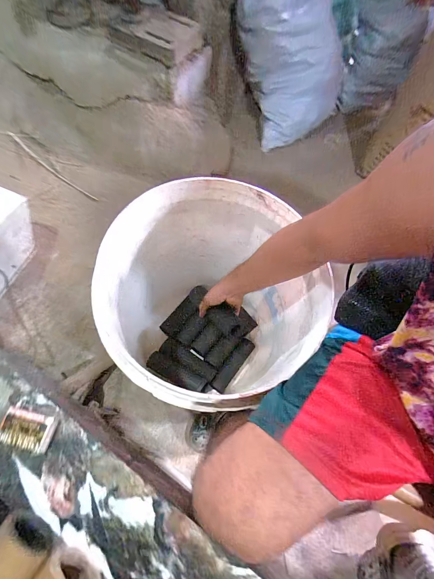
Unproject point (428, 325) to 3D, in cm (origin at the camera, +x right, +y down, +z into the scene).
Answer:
(18.0, 3.1, 24.3)

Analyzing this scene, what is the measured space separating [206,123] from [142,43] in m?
0.316

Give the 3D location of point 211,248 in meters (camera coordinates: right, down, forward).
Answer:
(-0.016, -0.103, 0.736)

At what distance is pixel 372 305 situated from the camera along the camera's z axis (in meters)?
0.380

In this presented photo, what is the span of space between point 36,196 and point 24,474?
82.3cm

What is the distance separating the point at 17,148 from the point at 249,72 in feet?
2.871

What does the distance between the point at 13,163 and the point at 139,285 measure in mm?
568

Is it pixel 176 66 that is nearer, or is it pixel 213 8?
pixel 176 66

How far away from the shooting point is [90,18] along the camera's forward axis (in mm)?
869

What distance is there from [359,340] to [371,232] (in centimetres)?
14.4

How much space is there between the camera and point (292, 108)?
118.5 cm

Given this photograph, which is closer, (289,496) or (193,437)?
(289,496)

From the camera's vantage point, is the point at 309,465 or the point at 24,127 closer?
the point at 309,465

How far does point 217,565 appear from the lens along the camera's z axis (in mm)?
280

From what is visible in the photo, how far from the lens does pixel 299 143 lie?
1.321 m

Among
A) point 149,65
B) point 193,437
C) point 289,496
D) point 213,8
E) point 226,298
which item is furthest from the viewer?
point 213,8

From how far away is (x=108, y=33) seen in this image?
0.881 meters

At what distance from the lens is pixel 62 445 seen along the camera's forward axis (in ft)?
1.037

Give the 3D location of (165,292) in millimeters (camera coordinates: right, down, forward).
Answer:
(-150, 9, 823)

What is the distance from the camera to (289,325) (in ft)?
2.022

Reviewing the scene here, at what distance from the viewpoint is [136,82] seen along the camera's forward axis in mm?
864

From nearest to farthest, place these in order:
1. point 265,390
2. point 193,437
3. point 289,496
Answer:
point 289,496 < point 265,390 < point 193,437

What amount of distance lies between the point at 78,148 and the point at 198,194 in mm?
668
